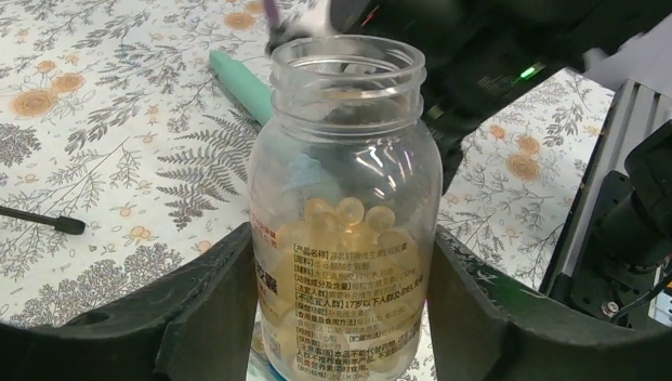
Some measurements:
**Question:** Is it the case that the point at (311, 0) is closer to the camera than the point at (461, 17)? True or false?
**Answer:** false

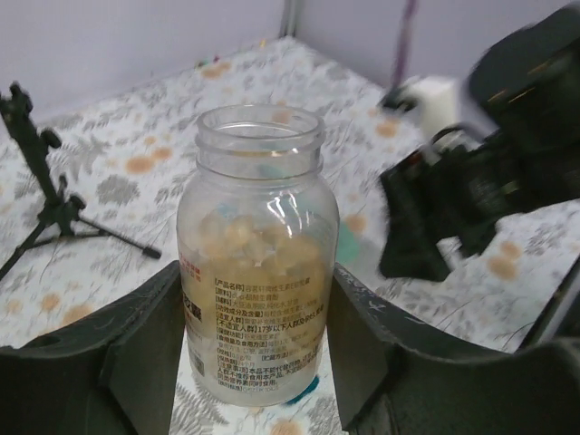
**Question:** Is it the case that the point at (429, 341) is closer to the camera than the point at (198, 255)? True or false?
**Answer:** true

